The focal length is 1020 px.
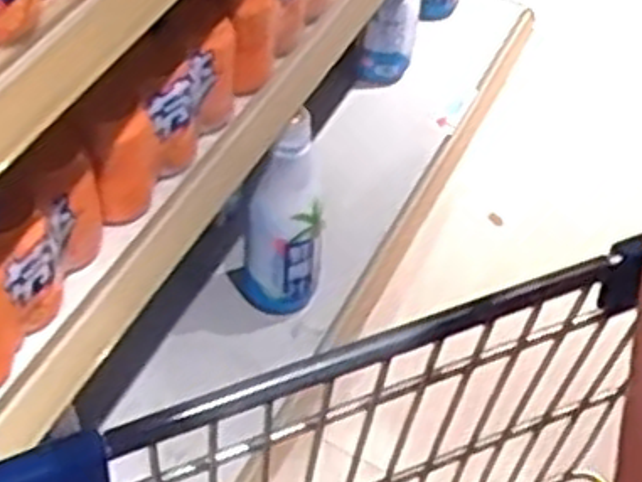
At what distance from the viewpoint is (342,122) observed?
148.9 cm

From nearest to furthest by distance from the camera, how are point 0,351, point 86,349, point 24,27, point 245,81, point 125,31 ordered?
point 24,27 → point 125,31 → point 0,351 → point 86,349 → point 245,81

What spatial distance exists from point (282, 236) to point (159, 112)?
1.129ft

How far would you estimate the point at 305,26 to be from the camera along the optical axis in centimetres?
103.8

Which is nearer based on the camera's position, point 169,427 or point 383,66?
point 169,427

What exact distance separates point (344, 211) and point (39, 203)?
2.367 ft

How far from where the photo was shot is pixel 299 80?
1015 mm

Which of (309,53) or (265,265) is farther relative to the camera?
(265,265)

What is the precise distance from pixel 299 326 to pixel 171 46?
53.8 cm

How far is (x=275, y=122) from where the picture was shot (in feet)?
3.248

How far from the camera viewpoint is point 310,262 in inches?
46.68

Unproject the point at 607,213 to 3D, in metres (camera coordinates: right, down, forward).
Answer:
(0.526, -0.053, 1.918)

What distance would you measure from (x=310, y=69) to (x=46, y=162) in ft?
1.287

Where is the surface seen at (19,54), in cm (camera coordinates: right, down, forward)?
(-17.6, -10.9, 57.7)

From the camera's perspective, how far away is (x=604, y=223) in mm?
1903

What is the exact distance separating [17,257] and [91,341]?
0.391 feet

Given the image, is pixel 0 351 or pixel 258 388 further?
pixel 0 351

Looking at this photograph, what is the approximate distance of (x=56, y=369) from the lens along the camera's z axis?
767 mm

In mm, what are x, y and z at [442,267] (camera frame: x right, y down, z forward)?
(179, 38, 1536)

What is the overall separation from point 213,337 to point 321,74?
14.85 inches

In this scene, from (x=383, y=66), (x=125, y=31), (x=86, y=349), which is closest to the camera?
(x=125, y=31)

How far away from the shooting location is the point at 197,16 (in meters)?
0.807

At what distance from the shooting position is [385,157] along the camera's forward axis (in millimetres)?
1477
